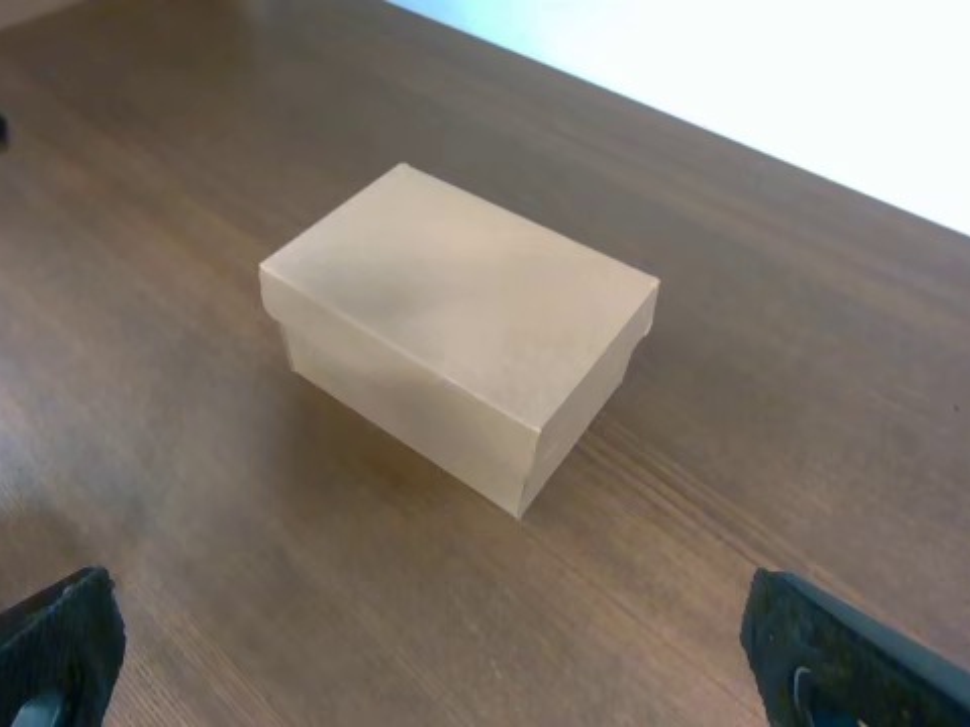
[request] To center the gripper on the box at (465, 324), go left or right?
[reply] Right
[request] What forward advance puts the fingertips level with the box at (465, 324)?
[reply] ~26.6 cm
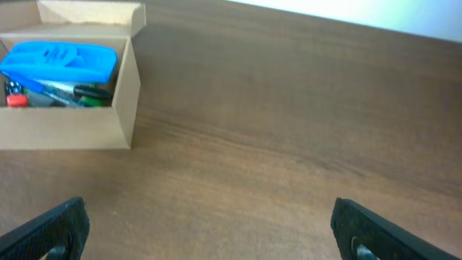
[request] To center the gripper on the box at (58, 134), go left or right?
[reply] Left
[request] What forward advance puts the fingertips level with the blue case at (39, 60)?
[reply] ~26.5 cm
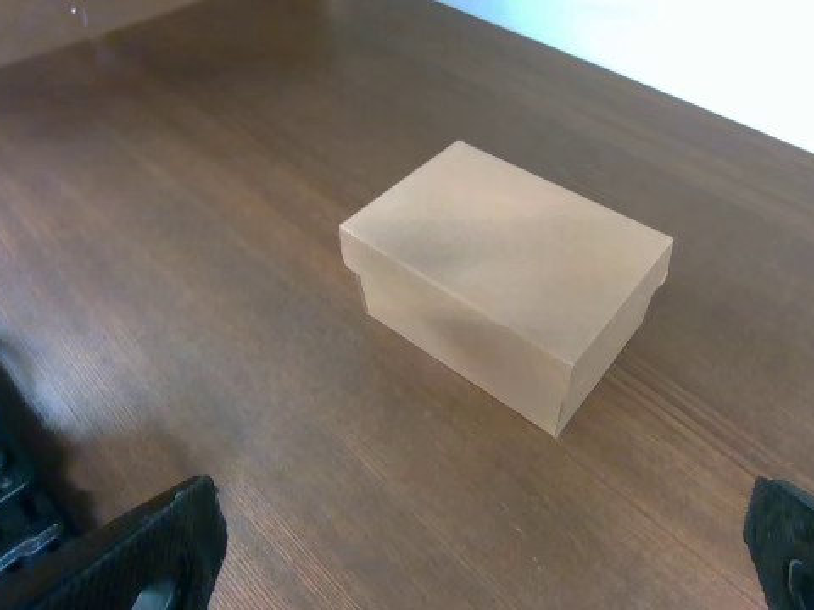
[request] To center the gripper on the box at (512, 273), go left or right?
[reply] Right
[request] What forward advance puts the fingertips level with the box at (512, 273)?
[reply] ~26.8 cm
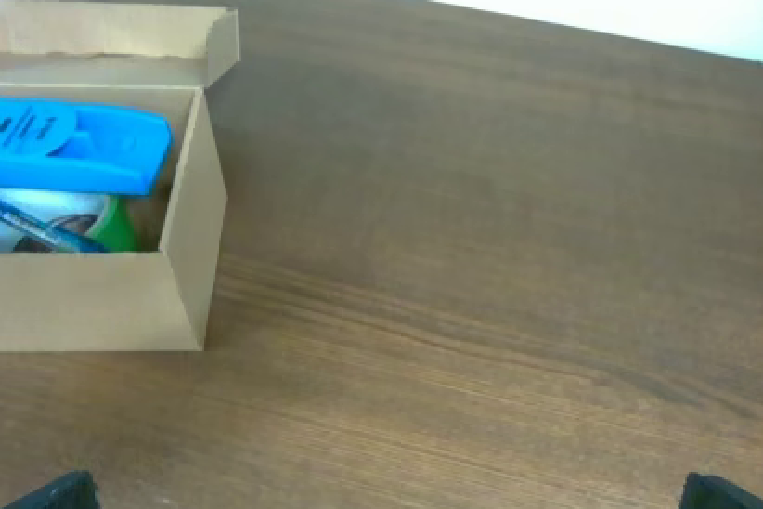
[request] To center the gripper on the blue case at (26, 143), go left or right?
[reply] Left
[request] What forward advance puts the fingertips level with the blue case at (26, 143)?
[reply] ~26.4 cm
